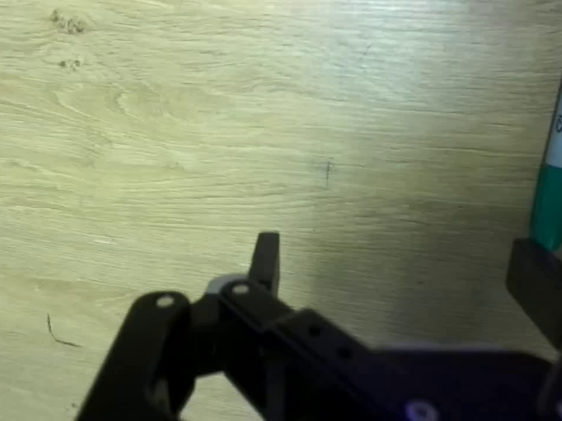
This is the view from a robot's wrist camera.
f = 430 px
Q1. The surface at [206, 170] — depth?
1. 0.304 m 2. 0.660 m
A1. 1

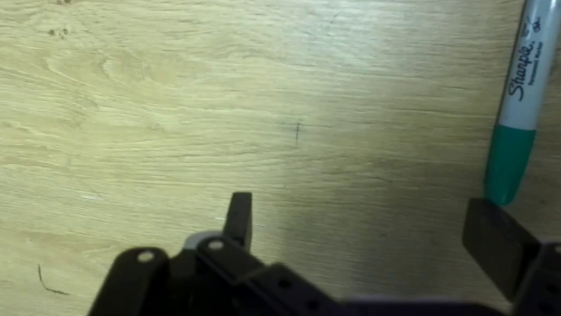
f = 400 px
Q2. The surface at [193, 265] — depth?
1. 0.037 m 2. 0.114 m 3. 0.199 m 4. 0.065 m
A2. 2

